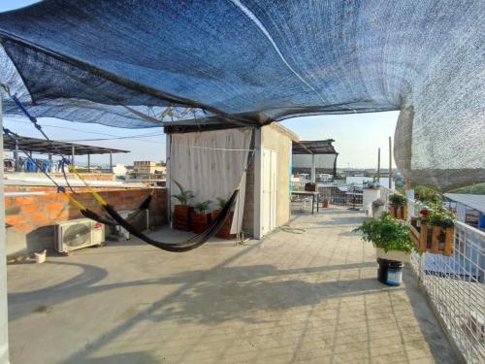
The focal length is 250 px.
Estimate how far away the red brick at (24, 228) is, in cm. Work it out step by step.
Edge pixels: (13, 226), (37, 226)
Physical size ≈ 32.6 cm
Apparent size = 37 - 13 = 24 px
Distance from the camera = focal length × physical size / apparent size = 250 × 32.6 / 24 = 339.6 cm
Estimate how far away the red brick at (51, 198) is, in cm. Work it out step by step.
Edge pixels: (38, 198), (62, 199)
Physical size ≈ 35.3 cm
Apparent size = √((62 - 38)² + (199 - 198)²) = 24 px
Distance from the camera = focal length × physical size / apparent size = 250 × 35.3 / 24 = 367.7 cm
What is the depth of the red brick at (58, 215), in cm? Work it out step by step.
Edge pixels: (50, 217), (69, 213)
Physical size ≈ 28.5 cm
Apparent size = √((69 - 50)² + (217 - 213)²) = 19 px
Distance from the camera = focal length × physical size / apparent size = 250 × 28.5 / 19 = 375.0 cm
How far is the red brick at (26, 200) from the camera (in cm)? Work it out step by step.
Edge pixels: (14, 201), (34, 200)
Physical size ≈ 27.1 cm
Apparent size = √((34 - 14)² + (201 - 200)²) = 20 px
Distance from the camera = focal length × physical size / apparent size = 250 × 27.1 / 20 = 338.8 cm
